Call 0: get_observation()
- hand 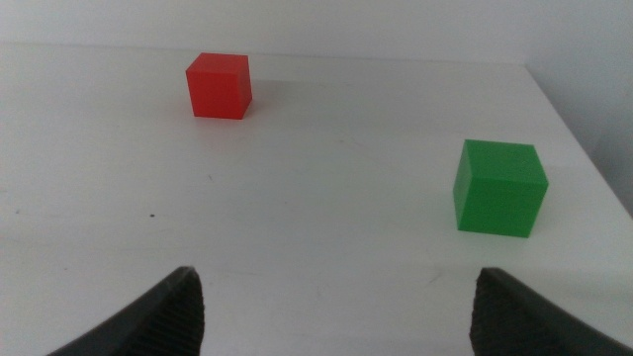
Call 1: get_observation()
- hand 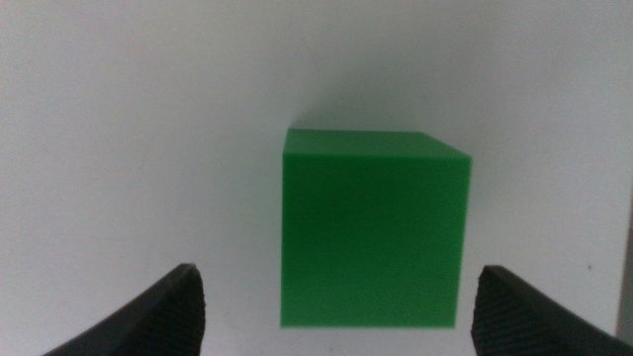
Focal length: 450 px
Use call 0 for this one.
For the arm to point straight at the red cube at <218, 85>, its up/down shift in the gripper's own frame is 5 mm up.
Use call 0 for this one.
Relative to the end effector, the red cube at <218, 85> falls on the left.
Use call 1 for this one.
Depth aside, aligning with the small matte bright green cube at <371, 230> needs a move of 8 mm to the right and 19 mm up.
